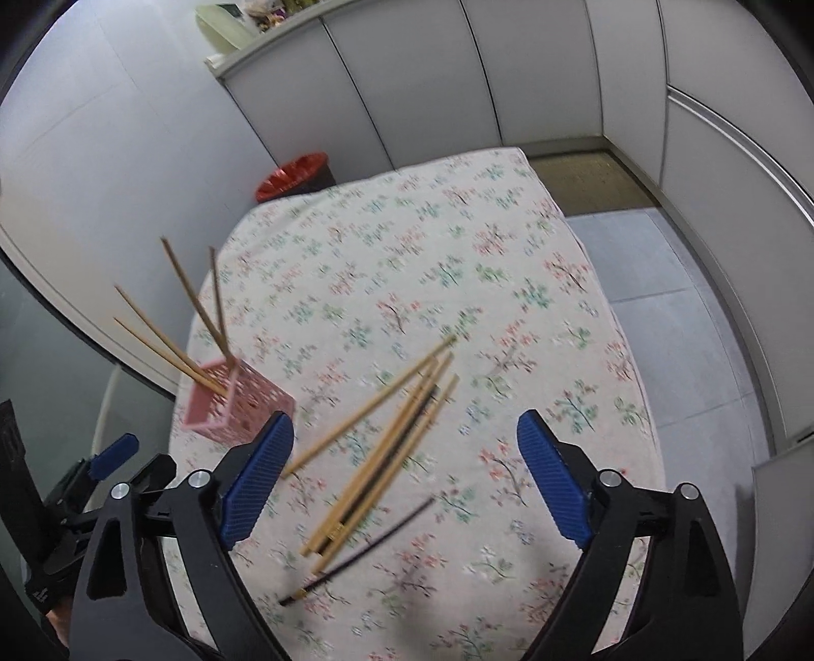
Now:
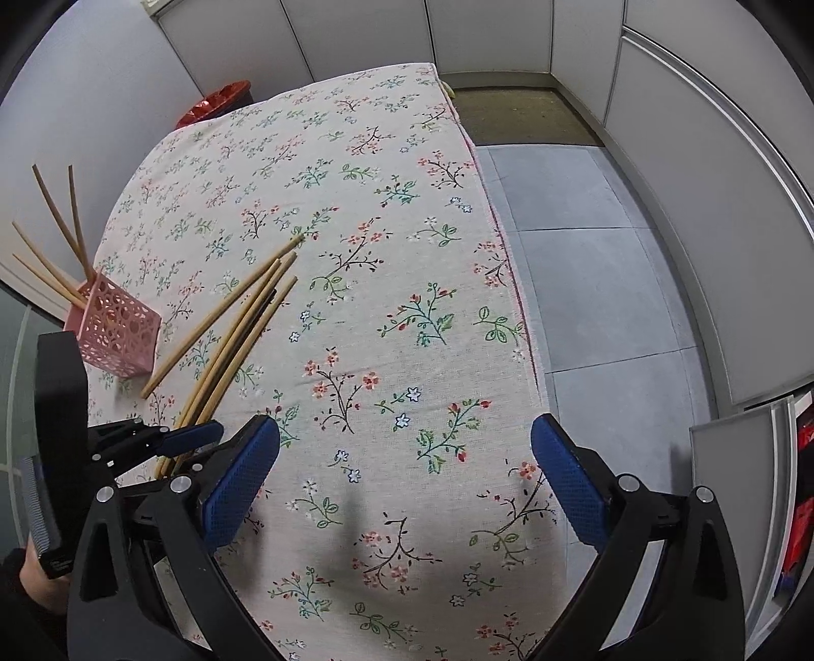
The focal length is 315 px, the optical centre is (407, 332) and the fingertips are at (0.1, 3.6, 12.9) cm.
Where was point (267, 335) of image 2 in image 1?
[435, 428]
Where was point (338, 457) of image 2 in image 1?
[513, 525]
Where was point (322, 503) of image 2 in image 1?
[498, 563]
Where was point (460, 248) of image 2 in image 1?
[595, 349]
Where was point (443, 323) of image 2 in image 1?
[590, 413]
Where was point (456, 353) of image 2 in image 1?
[601, 436]
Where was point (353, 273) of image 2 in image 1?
[512, 373]
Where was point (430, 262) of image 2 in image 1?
[574, 363]
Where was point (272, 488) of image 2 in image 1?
[448, 557]
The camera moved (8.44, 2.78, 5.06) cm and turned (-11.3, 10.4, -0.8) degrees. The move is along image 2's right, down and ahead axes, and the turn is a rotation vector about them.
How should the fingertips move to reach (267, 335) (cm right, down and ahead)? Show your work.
Match in image 1: (435, 428)
Lens distortion: too large to triangulate
Depth ≈ 23.0 cm
Right of the camera ≈ -11.0 cm
Down from the camera ≈ 0.2 cm
Offset = (right, down, depth) - fingertips = (-11.0, 0.2, 23.0) - (0.1, 3.6, 12.9) = (-11.1, -3.4, 10.1) cm
Between the fingers? no
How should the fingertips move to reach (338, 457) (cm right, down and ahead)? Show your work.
Match in image 1: (513, 525)
Lens distortion: too large to triangulate
Depth ≈ 18.4 cm
Right of the camera ≈ -4.4 cm
Down from the camera ≈ 7.9 cm
Offset = (right, down, depth) - fingertips = (-4.4, 7.9, 18.4) - (0.1, 3.6, 12.9) = (-4.5, 4.3, 5.5) cm
Between the fingers? no
